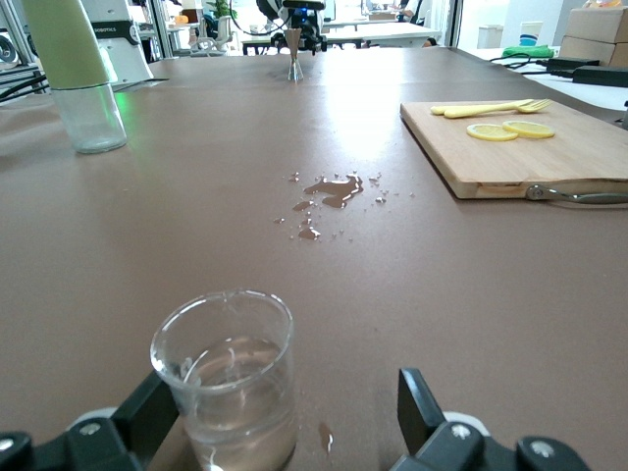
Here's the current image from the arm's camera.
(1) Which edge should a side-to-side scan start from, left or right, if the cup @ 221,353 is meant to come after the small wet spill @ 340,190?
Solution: Right.
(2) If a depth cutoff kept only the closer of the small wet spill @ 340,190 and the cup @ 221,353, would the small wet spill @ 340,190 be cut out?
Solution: Yes.
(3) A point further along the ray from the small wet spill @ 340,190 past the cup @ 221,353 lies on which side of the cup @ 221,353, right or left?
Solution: Left.
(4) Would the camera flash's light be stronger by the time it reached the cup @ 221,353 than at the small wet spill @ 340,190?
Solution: Yes.
